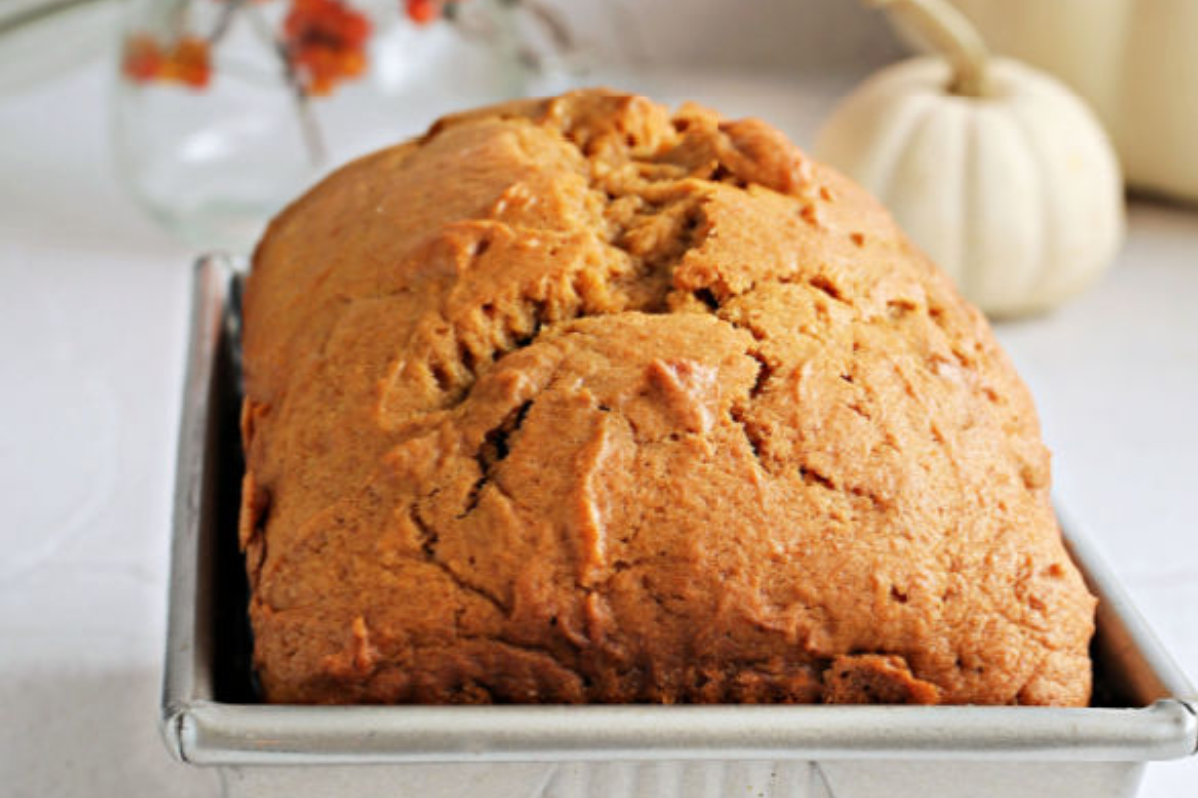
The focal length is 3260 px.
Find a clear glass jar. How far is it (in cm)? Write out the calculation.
Position in the image: (261, 81)
Edges: (113, 109), (536, 7)
Apparent size = √((536 − 113)² + (109 − 7)²) = 435 px
Real size ≈ 9.1 cm
Depth = focal length × real size / apparent size = 3260 × 9.1 / 435 = 68.2 cm
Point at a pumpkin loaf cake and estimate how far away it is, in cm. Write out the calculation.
Position in the image: (636, 435)
Edges: (249, 349), (1055, 522)
Apparent size = √((1055 − 249)² + (522 − 349)²) = 824 px
Real size ≈ 10.7 cm
Depth = focal length × real size / apparent size = 3260 × 10.7 / 824 = 42.3 cm
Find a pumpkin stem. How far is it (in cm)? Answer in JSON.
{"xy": [934, 25], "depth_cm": 70.6}
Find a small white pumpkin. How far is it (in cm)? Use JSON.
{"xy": [981, 158], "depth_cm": 70.0}
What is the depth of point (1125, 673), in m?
0.425
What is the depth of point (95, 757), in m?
0.512
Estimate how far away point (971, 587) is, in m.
0.420
